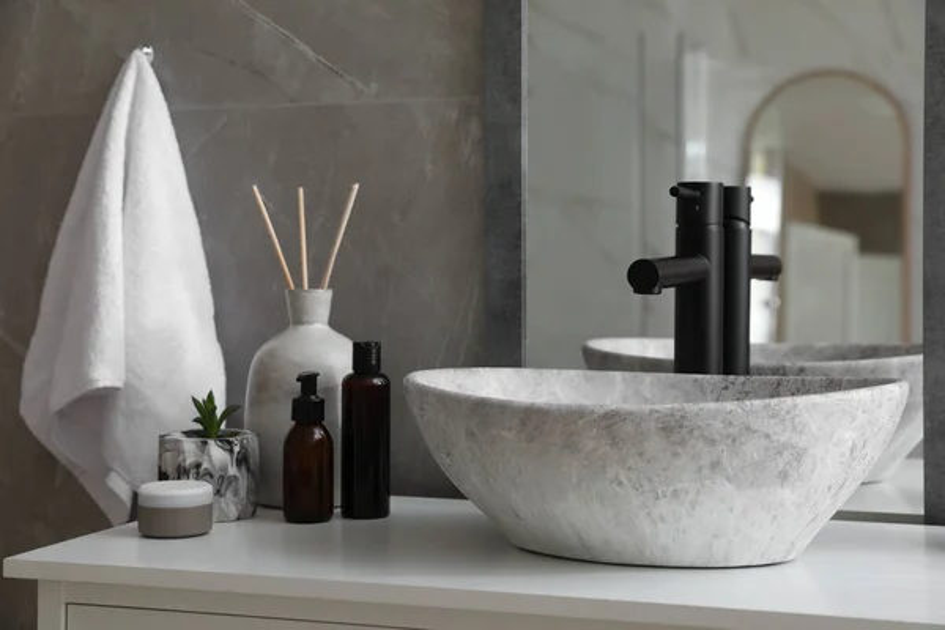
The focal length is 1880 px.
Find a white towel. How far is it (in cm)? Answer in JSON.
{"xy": [125, 306], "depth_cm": 179.7}
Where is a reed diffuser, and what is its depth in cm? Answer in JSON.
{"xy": [298, 355], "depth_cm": 171.0}
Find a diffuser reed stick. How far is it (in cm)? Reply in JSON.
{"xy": [340, 235], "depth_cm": 175.5}
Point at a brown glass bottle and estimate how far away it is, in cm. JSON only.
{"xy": [366, 437], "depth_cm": 166.8}
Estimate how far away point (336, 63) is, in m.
1.84
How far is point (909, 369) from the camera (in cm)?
164.9
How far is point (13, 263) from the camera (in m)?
1.96
